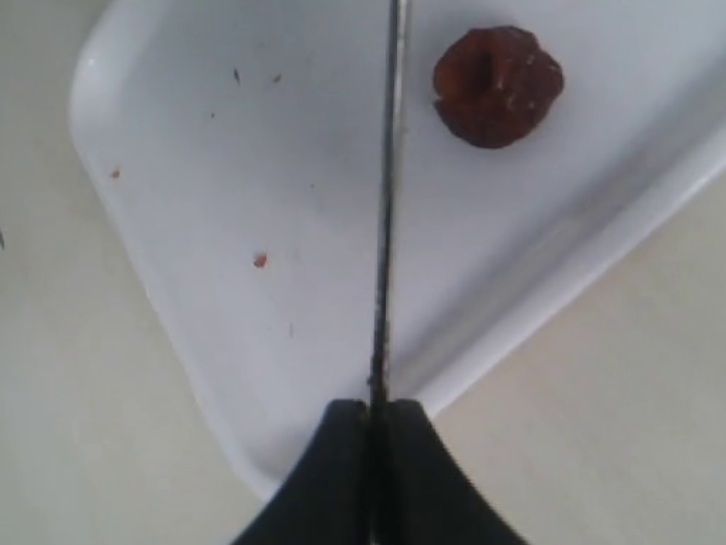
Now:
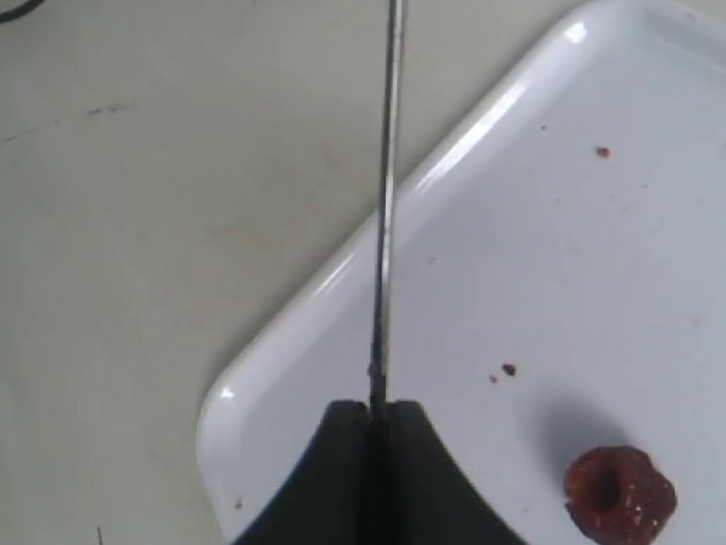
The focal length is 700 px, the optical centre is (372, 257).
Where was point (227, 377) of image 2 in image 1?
[91, 45]
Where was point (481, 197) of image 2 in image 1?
out of view
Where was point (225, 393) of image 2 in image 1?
[91, 58]
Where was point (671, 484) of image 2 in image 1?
[558, 66]
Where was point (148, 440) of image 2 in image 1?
[30, 127]
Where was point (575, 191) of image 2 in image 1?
out of view
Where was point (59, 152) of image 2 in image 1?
out of view
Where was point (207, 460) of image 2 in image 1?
[81, 134]
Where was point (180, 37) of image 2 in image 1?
out of view
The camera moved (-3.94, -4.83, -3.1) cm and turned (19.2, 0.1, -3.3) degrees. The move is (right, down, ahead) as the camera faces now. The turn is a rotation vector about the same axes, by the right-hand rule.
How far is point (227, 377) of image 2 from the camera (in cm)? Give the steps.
Match in image 1: (91, 45)
Lens distortion: small
With the camera's turn undone = (91, 45) rotated by (-19.2, -0.1, 3.3) degrees = (108, 271)
Parallax in x = 108 − 227 = -119 px
Pixels from centre = 108 − 372 = -264 px
Depth = (focal length × move right − pixels from centre × move ahead) / parallax = (700 × (-3.94) − (-264) × (-3.1)) / (-119) = (-2758 − 818.4) / (-119) = -3576.4 / (-119) = 30.1 cm
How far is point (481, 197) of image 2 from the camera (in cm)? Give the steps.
Match in image 1: out of view, so can't triangulate
Depth ≈ 27.6 cm
